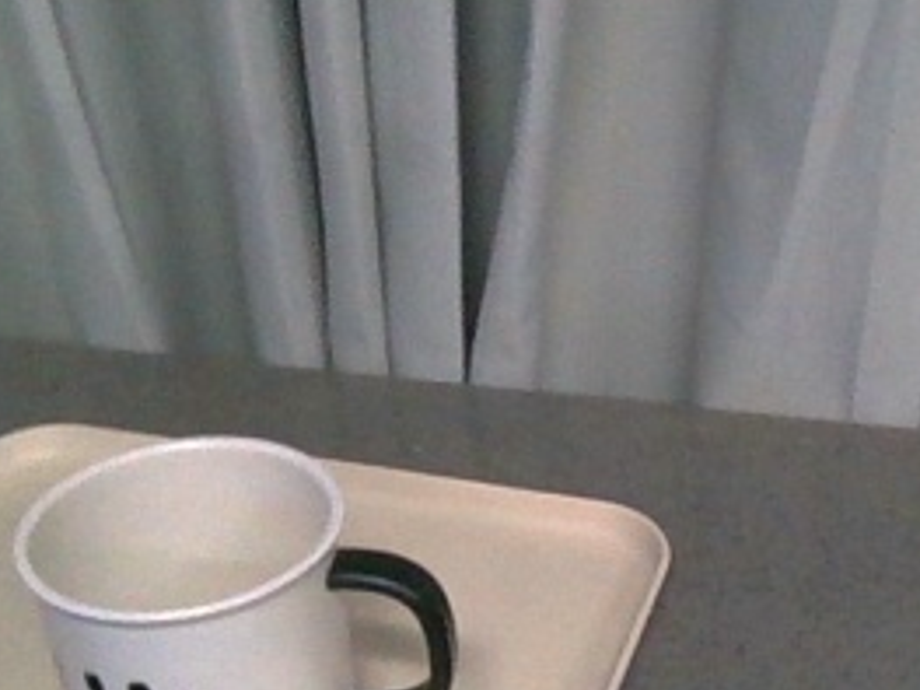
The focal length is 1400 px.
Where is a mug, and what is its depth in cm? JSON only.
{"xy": [183, 565], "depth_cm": 47.4}
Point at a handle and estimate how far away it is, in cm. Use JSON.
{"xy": [362, 569], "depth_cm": 42.0}
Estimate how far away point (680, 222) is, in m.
0.634
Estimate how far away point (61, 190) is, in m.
0.692
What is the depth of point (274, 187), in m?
0.657
